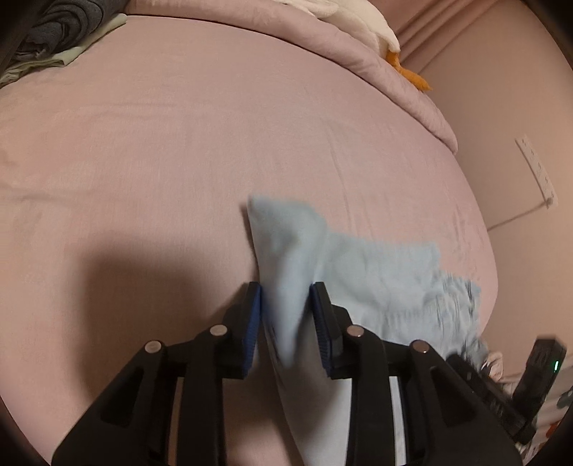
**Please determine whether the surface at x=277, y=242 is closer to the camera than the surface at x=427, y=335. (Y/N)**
Y

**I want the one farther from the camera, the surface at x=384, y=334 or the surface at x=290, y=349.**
The surface at x=384, y=334 is further away.

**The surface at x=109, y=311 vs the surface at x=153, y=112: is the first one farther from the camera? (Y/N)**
N

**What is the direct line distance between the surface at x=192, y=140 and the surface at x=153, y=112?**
Somewhere around 0.050m.

